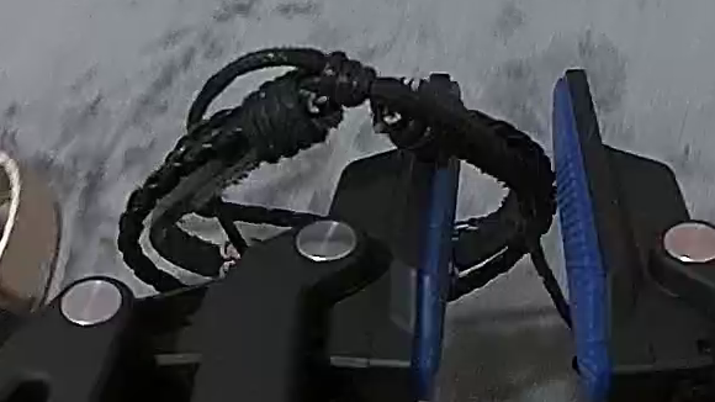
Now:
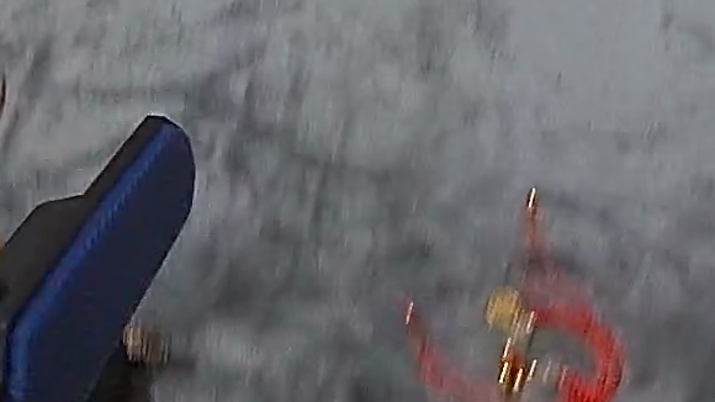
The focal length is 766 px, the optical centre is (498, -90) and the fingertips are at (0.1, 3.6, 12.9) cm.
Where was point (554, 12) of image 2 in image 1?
[677, 62]
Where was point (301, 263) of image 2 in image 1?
out of view
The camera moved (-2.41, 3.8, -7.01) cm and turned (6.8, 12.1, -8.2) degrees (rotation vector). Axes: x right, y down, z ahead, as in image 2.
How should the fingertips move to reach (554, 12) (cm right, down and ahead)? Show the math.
In image 1: (677, 62)
Lens distortion: small
Without the rotation = (677, 62) rotated by (-6.8, -12.1, 8.2) degrees = (485, 167)
Shift in y = 167 - 12 = 155 px
Pixels from centre = 167 - (-90) = 257 px
Depth = (focal length × move down - pixels from centre × move ahead) / shift = (766 × 3.8 - 257 × (-7.01)) / 155 = (2910.8 - (-1801.57)) / 155 = 4712.37 / 155 = 30.4 cm
Right of the camera = (x - centre x) × depth / focal length = (554 - 498) × 30.4 / 766 = 2.2 cm
Down from the camera = (y - centre y) × depth / focal length = (12 - (-90)) × 30.4 / 766 = 4.0 cm
Offset = (right, down, depth) - fingertips = (2.2, 4.0, 30.4) - (0.1, 3.6, 12.9) = (2.1, 0.4, 17.5) cm
Between the fingers? no
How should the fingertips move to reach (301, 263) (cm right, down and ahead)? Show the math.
In image 1: out of view, so can't triangulate
Depth by eye ≈ 20.5 cm
Right of the camera ≈ -5.9 cm
Down from the camera ≈ 10.5 cm
Offset = (right, down, depth) - fingertips = (-5.9, 10.5, 20.5) - (0.1, 3.6, 12.9) = (-6.0, 6.9, 7.6) cm
Between the fingers? no
